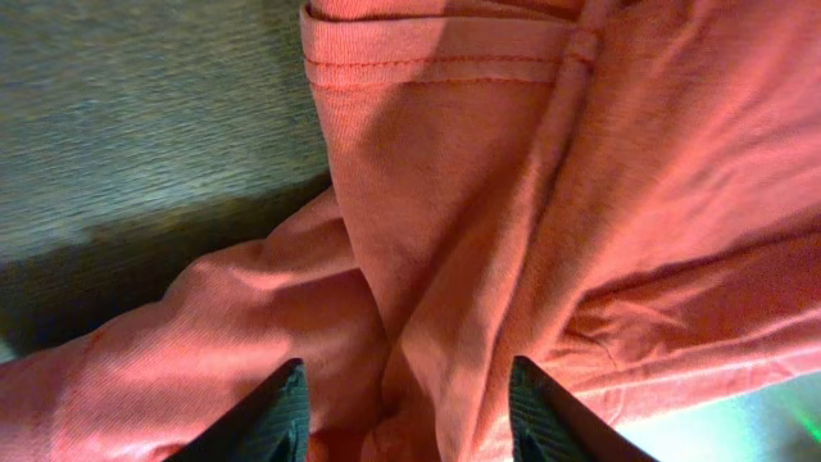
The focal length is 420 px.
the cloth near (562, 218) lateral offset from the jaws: Right 4.6 cm
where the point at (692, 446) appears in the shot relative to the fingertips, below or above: Below
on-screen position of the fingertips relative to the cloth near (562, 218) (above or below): Below
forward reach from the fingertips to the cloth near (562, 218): 4.4 cm
